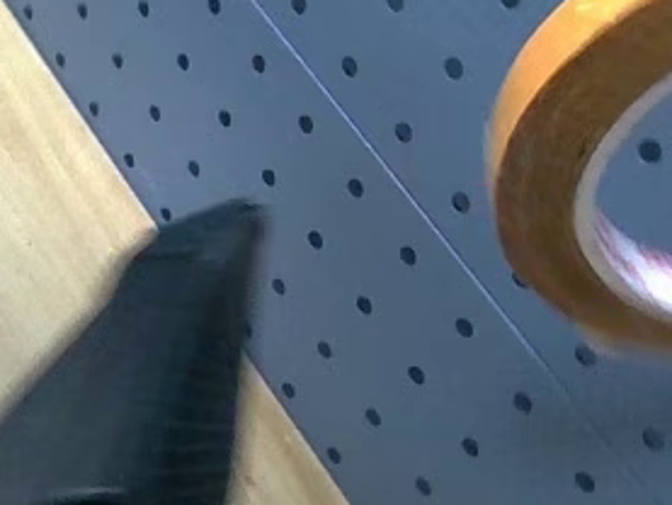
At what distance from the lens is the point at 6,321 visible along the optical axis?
28.9cm

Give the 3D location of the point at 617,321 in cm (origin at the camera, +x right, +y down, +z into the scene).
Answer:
(4.7, 1.2, 16.0)

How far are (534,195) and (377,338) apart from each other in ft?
0.496

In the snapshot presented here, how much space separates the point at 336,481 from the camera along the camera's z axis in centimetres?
30.1

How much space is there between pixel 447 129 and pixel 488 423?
0.259ft

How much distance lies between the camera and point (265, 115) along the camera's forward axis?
0.279m

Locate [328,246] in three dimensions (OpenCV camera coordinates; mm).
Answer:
(-2, -2, 278)

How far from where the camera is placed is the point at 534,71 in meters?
0.112

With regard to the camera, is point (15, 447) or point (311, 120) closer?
point (15, 447)

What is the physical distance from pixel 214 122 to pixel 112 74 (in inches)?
1.91

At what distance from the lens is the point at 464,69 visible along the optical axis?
0.230 meters

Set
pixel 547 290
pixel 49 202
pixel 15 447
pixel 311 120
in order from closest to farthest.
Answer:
pixel 15 447 < pixel 547 290 < pixel 311 120 < pixel 49 202

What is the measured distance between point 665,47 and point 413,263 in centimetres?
15.8

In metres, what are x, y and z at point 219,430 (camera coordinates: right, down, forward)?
(-0.010, 0.015, 0.087)

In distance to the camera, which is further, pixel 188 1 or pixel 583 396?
pixel 188 1

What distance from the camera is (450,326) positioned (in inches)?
10.12

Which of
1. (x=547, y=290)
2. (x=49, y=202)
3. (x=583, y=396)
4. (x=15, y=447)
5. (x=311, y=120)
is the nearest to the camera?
(x=15, y=447)

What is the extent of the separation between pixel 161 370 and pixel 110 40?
0.258 metres

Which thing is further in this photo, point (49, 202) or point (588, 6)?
point (49, 202)

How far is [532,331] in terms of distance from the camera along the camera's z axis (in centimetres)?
24.1

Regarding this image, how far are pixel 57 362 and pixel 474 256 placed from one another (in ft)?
0.580

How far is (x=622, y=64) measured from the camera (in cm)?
10.7

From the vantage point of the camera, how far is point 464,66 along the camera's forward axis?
23.0 cm
